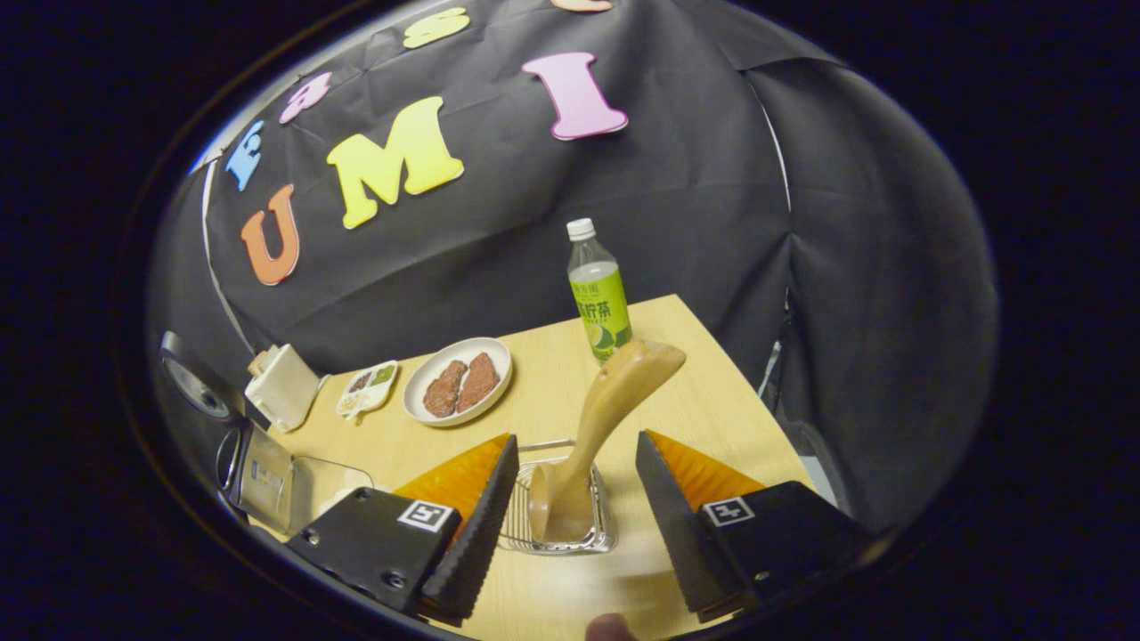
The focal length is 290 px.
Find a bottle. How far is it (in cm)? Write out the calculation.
Location: (598, 298)
Opposite edges: (574, 295), (621, 283)
Apparent span = sqrt((621 - 574)^2 + (295 - 283)^2) = 49 px
Physical span ≈ 5.8 cm
Distance from the camera = focal length * physical span / apparent span = 290 * 5.8 / 49 = 34.3 cm
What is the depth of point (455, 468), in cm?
10.2
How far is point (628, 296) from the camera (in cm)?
66.7
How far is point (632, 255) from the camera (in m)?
0.621
